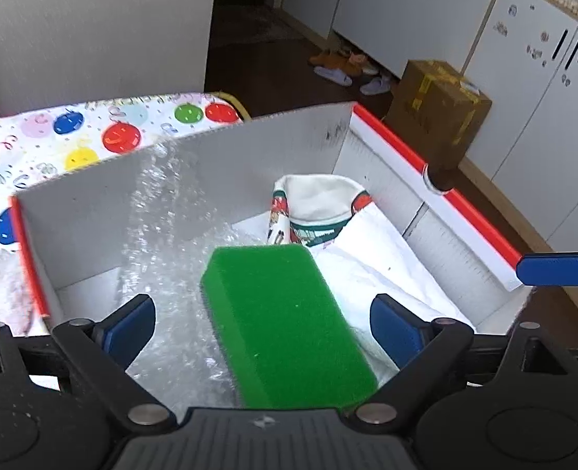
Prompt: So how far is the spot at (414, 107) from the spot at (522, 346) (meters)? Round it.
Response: 1.70 meters.

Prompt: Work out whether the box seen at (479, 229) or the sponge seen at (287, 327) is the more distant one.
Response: The box.

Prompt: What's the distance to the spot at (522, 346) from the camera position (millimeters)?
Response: 81 millimeters.

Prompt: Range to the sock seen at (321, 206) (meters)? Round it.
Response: 0.35 meters.

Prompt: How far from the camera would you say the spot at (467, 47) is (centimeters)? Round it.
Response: 152 centimeters.

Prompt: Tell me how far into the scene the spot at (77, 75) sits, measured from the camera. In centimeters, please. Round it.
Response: 96 centimeters.

